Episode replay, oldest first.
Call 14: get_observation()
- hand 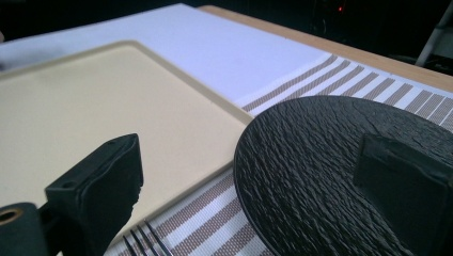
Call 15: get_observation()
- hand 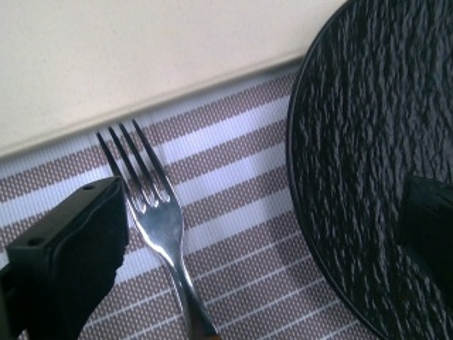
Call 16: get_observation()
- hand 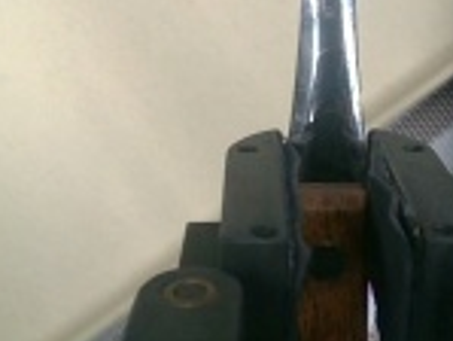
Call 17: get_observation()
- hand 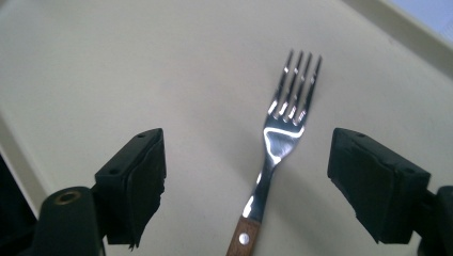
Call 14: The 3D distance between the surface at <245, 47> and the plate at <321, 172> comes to 0.303 m.
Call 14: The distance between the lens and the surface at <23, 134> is 0.268 m.
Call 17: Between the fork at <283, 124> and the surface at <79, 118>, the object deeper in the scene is the surface at <79, 118>.
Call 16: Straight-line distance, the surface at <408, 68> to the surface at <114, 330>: 0.125 m.
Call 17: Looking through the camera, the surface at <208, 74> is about 0.170 m away.
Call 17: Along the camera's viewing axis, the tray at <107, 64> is 0.190 m out.
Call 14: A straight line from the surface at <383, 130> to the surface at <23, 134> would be 0.400 m long.
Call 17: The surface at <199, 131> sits 0.165 m from the camera.
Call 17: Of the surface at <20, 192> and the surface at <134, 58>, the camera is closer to the surface at <134, 58>.
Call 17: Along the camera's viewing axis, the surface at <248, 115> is 0.159 m out.
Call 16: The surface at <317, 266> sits 0.094 m from the camera.
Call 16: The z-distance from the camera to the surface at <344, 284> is 0.094 m.
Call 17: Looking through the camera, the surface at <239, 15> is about 0.171 m away.
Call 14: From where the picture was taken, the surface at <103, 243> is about 0.065 m away.
